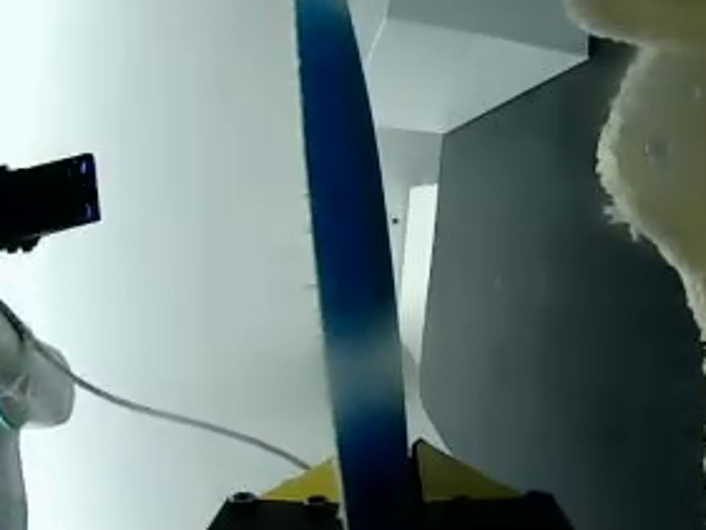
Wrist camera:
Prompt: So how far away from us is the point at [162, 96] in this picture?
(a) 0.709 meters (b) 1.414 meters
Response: b

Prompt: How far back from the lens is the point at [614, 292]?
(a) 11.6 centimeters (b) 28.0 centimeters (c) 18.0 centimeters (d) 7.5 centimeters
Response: b

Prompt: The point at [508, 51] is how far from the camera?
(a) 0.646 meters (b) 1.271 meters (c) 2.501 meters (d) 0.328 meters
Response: d

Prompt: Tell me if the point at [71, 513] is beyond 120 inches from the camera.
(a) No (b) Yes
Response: a

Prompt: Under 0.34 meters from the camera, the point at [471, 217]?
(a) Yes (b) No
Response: b

